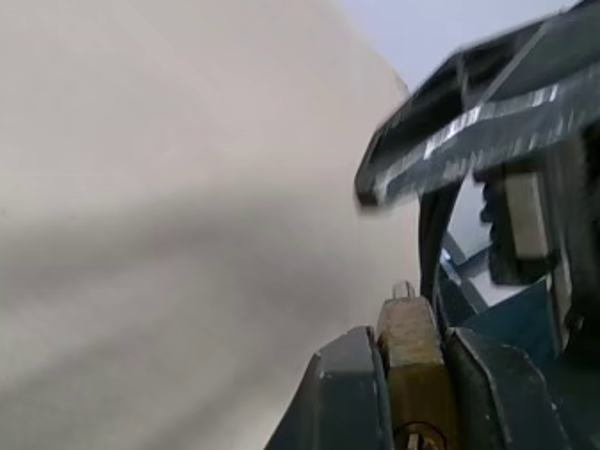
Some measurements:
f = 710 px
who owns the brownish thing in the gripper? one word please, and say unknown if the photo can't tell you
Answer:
unknown
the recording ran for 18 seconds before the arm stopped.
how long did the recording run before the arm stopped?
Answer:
it ran for 18 seconds.
Which one is less deep in the scene, the spot at pixel <581, 93> or the spot at pixel <79, 120>? Answer in a sentence.
Answer:
In this photo, of the spot at pixel <581, 93> and the spot at pixel <79, 120>, the one closer to the camera is the spot at pixel <581, 93>.
Please tell me the depth of the spot at pixel <453, 381> as seen from the camera. Report lengths in inches. Answer in a sentence.
Answer:
The estimated depth of the spot at pixel <453, 381> from the camera is 3.5 inches.
Depth-wise, the spot at pixel <157, 409> or the spot at pixel <579, 262>: which comes first? Answer in a sentence.
Answer:
Out of the spot at pixel <157, 409> and the spot at pixel <579, 262>, closest to the camera is the spot at pixel <579, 262>.
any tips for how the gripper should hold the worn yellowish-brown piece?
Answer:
grip both sides firmly, without crushing it
How far is the spot at <417, 397> from where the picture was taken in inches? Answer in a sentence.
Answer:
Looking through the camera, the spot at <417, 397> is about 3.4 inches away.
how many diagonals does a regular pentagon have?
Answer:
five diagonals
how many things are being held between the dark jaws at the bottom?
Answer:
there's one thing held between the jaws.
